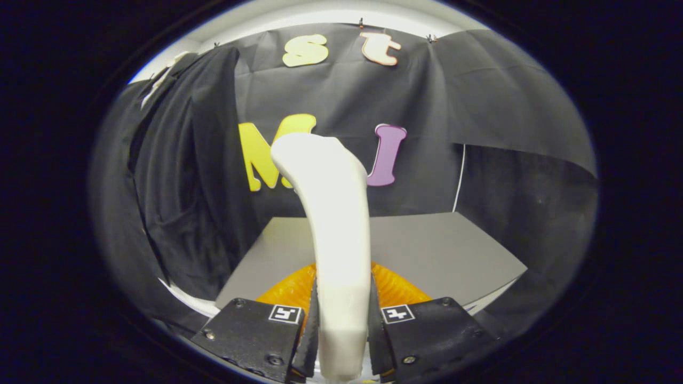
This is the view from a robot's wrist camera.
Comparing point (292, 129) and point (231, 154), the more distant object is point (292, 129).
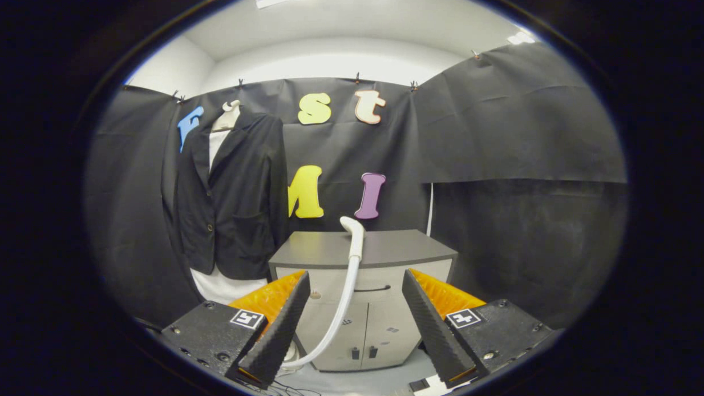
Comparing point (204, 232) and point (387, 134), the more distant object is point (387, 134).
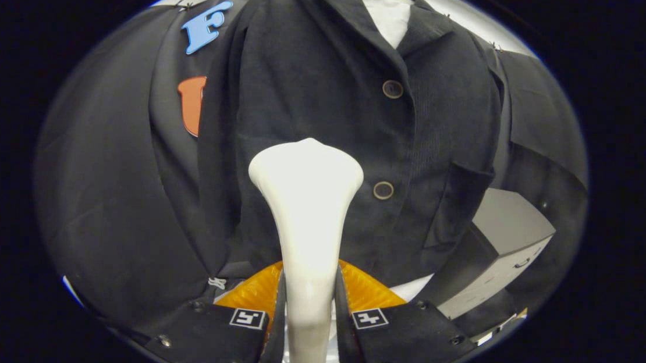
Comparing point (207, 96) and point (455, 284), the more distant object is point (455, 284).
